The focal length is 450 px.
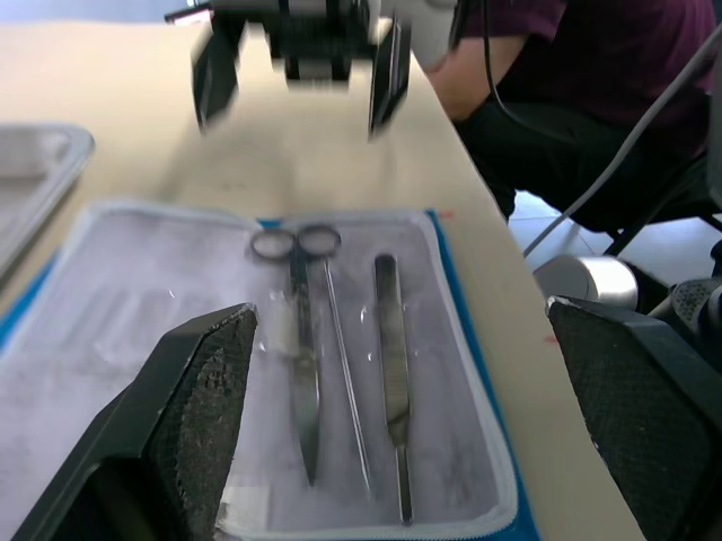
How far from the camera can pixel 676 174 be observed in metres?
0.756

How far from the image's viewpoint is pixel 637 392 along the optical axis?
7.0 centimetres

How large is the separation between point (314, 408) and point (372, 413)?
0.021 m

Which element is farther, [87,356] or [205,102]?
[205,102]

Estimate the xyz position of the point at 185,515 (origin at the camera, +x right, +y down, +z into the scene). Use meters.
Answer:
(-0.025, 0.035, 0.062)

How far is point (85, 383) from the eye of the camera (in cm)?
16.4

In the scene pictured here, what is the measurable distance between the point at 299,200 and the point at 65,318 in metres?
0.137

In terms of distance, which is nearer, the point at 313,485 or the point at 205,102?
the point at 313,485

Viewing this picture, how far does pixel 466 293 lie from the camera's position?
0.206m

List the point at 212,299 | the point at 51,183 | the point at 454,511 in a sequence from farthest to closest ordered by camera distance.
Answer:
the point at 51,183 > the point at 212,299 > the point at 454,511

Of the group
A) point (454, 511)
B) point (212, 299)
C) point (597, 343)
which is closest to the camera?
point (597, 343)

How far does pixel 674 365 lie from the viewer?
65mm

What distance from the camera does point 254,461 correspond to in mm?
143

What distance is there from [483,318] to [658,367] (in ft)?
0.421

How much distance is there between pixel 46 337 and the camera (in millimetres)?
180

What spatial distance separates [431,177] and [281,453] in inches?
8.04

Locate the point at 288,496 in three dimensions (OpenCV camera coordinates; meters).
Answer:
(-0.023, 0.069, 0.134)

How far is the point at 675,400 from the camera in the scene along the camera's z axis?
6.2 centimetres

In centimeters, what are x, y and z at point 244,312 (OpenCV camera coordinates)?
(-2.5, 0.9, 9.5)

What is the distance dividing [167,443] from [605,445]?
74 mm

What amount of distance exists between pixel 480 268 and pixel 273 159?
173 millimetres

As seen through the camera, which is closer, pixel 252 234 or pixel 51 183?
pixel 252 234

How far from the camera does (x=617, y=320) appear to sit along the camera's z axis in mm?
76
